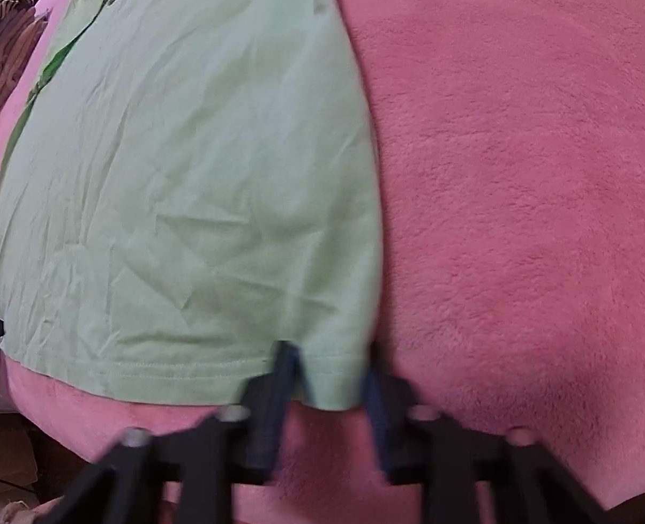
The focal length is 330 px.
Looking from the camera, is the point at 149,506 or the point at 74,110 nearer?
the point at 149,506

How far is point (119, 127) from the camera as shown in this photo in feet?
0.560

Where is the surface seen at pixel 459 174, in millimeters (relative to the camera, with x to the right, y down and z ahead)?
(49, -31, 108)

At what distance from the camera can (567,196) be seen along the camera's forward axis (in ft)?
0.308

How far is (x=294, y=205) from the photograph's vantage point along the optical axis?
0.117 meters

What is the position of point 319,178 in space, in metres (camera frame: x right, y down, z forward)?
(-0.001, -0.030, 0.116)

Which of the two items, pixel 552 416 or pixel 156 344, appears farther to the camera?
pixel 156 344

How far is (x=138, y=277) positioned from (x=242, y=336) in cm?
6.7

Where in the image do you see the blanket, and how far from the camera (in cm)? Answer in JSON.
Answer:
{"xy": [567, 163], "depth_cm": 9.5}

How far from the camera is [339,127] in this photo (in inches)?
4.68

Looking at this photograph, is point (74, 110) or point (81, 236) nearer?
point (81, 236)

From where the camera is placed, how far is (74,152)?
0.189m

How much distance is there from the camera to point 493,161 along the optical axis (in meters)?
0.104

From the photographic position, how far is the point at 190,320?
126 millimetres

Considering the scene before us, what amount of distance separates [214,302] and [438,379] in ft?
0.287

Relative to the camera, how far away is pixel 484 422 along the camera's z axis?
0.092 metres

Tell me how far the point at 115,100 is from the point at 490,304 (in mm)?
256

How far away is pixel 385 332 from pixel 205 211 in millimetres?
88
